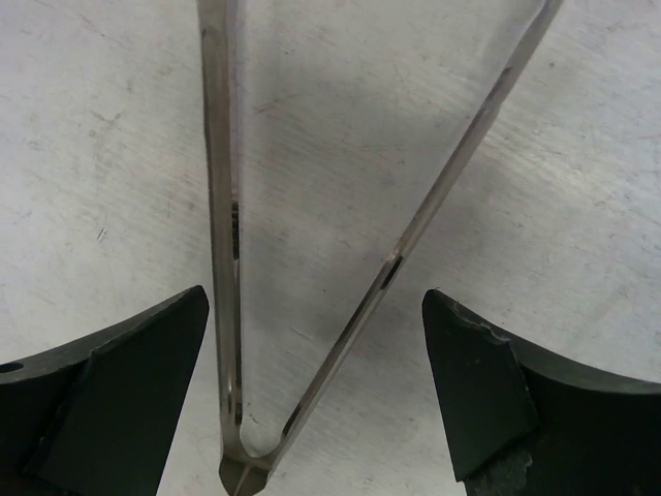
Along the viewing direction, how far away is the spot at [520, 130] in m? It's 0.142 m away.
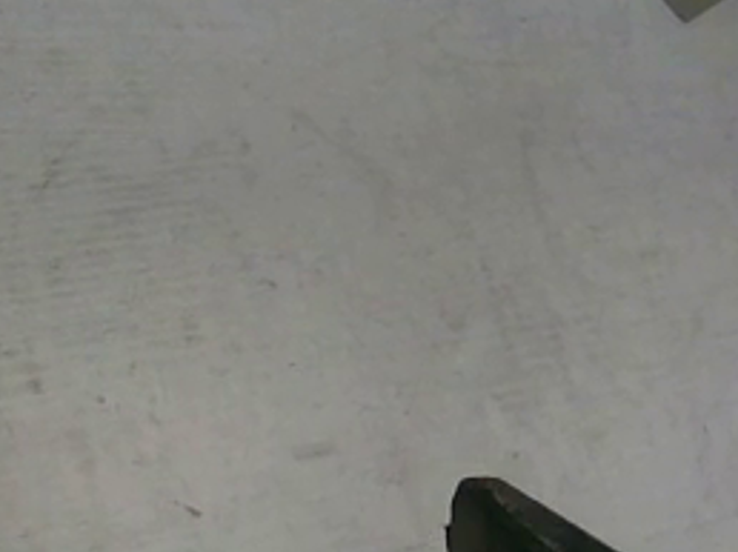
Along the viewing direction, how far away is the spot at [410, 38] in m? It's 0.347 m away.
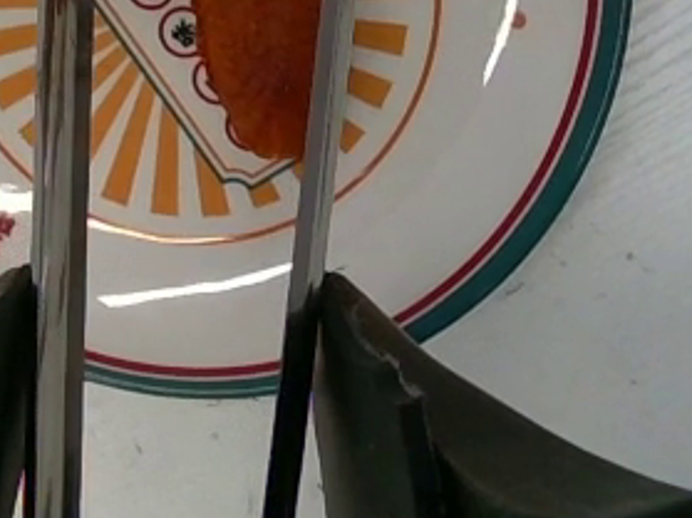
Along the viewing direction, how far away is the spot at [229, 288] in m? It's 0.251 m away.
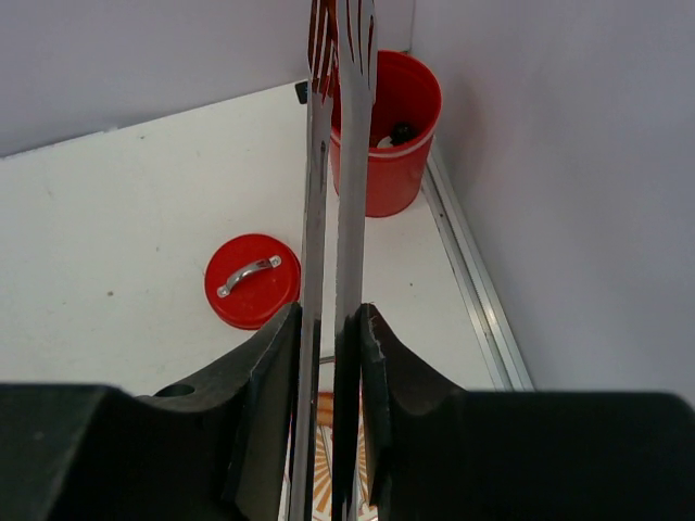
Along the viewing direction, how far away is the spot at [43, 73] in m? It's 0.459 m away.
